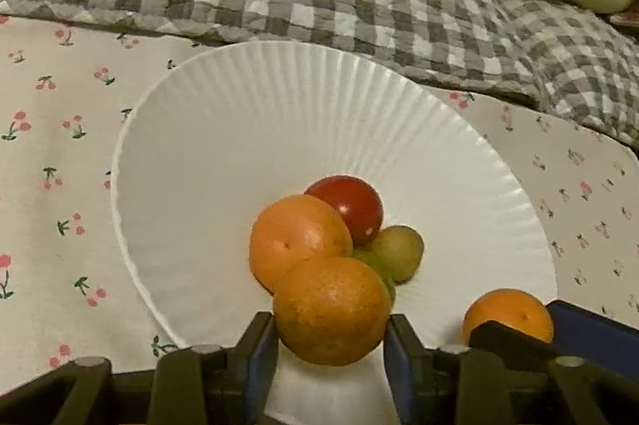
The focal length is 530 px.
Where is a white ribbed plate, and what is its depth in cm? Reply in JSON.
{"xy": [237, 131], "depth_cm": 25.0}
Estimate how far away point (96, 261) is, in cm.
20.3
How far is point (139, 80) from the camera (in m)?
0.27
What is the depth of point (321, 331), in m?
0.14
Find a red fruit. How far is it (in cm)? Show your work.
Position in the image: (356, 201)
Edge pixels: (327, 178), (377, 231)
Apparent size = √((377 − 327)² + (231 − 178)²) = 73 px
Actual size ≈ 3.3 cm
Distance from the camera = focal length × actual size ÷ apparent size = 530 × 3.3 ÷ 73 = 24.0 cm
